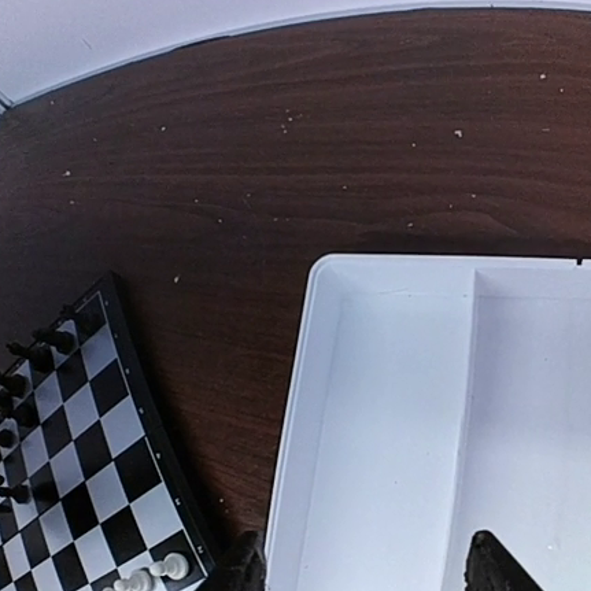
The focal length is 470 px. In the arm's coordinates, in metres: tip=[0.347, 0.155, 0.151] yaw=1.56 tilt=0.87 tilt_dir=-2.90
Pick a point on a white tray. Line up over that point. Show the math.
White tray: pixel (472, 394)
Going straight down, the gripper lands at: (443, 525)
Gap right in the image ≈ 0.018 m
Gap up in the image ≈ 0.066 m
Image right, in the arm's axes = (cos(yaw), sin(yaw)) = (cos(1.56), sin(1.56)) = (0.011, 1.000)
Image up, in the arm's axes = (-sin(yaw), cos(yaw)) = (-1.000, 0.011)
Move = gap right · image right + gap up · image up = 0.018 · (0.011, 1.000) + 0.066 · (-1.000, 0.011) = (-0.066, 0.019) m
New position = tip + move = (0.347, 0.155) + (-0.066, 0.019) = (0.281, 0.174) m
Distance to move = √((-0.066)² + 0.019²) = 0.069 m
Lined up to begin with (within 0.02 m)? 0.069 ≥ 0.02, so no
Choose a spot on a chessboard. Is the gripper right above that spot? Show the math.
Chessboard: pixel (110, 509)
Going straight down, the gripper lands at: (443, 525)
Gap right in the image ≈ -0.205 m
Gap up in the image ≈ -0.001 m
Image right, in the arm's axes = (cos(yaw), sin(yaw)) = (cos(1.56), sin(1.56)) = (0.011, 1.000)
Image up, in the arm's axes = (-sin(yaw), cos(yaw)) = (-1.000, 0.011)
Move = gap right · image right + gap up · image up = -0.205 · (0.011, 1.000) + (-0.001) · (-1.000, 0.011) = (-0.001, -0.205) m
New position = tip + move = (0.347, 0.155) + (-0.001, -0.205) = (0.346, -0.050) m
Distance to move = √((-0.001)² + (-0.205)²) = 0.205 m
Lined up (within 0.02 m)? 0.205 ≥ 0.02, so no
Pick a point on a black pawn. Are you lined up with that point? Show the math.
Black pawn: pixel (40, 358)
Going straight down, the gripper lands at: (443, 525)
Gap right in the image ≈ -0.296 m
Gap up in the image ≈ 0.104 m
Image right, in the arm's axes = (cos(yaw), sin(yaw)) = (cos(1.56), sin(1.56)) = (0.011, 1.000)
Image up, in the arm's axes = (-sin(yaw), cos(yaw)) = (-1.000, 0.011)
Move = gap right · image right + gap up · image up = -0.296 · (0.011, 1.000) + 0.104 · (-1.000, 0.011) = (-0.107, -0.295) m
New position = tip + move = (0.347, 0.155) + (-0.107, -0.295) = (0.240, -0.140) m
Distance to move = √((-0.107)² + (-0.295)²) = 0.314 m
Lined up (within 0.02 m)? 0.314 ≥ 0.02, so no
